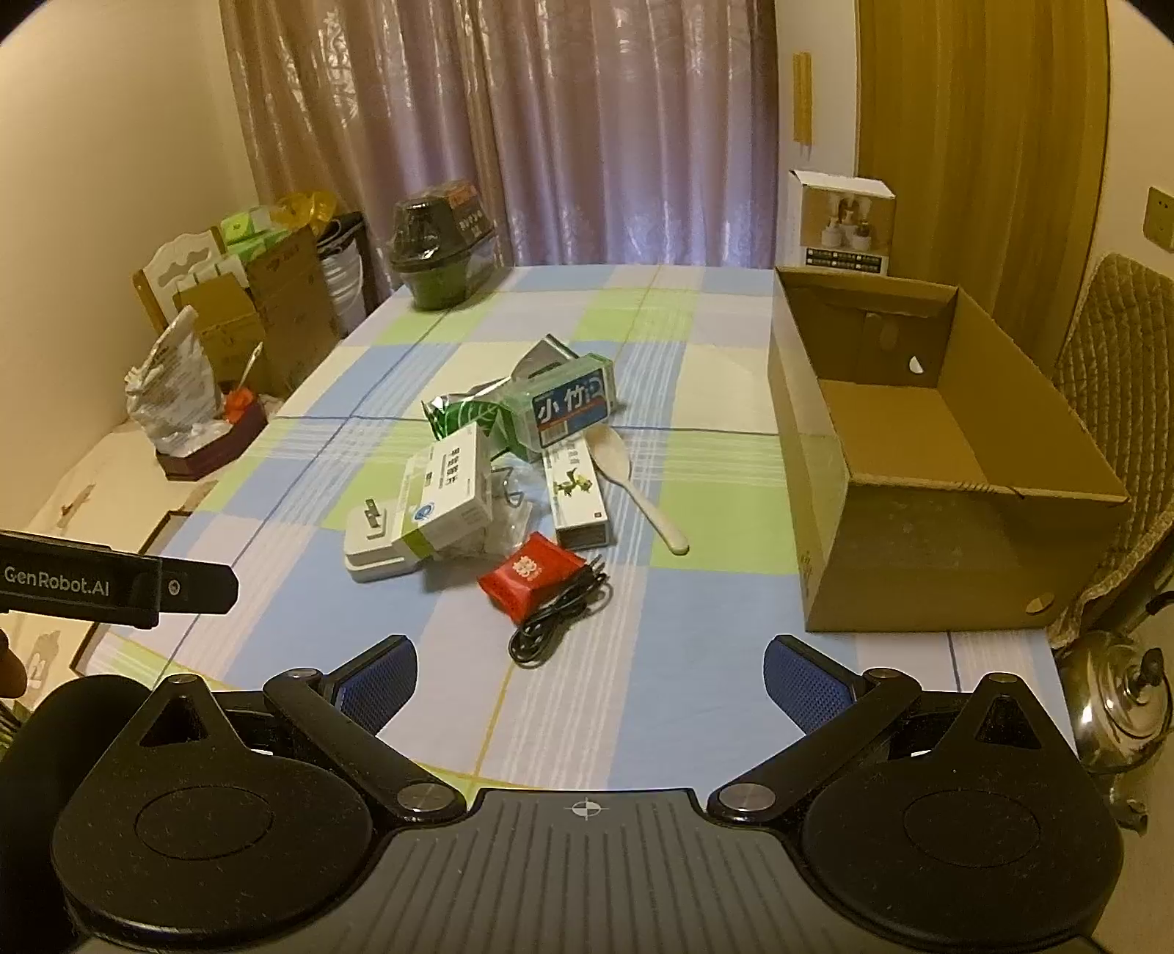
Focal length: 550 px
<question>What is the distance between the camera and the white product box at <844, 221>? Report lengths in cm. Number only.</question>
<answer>57.6</answer>
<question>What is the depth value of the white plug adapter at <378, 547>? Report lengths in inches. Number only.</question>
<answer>15.1</answer>
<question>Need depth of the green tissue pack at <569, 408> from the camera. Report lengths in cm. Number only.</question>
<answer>44.7</answer>
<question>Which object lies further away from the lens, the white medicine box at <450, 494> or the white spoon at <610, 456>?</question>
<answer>white spoon</answer>
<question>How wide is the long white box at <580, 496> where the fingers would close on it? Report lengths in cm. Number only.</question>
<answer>3.9</answer>
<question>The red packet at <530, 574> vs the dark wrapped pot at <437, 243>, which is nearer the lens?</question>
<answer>red packet</answer>
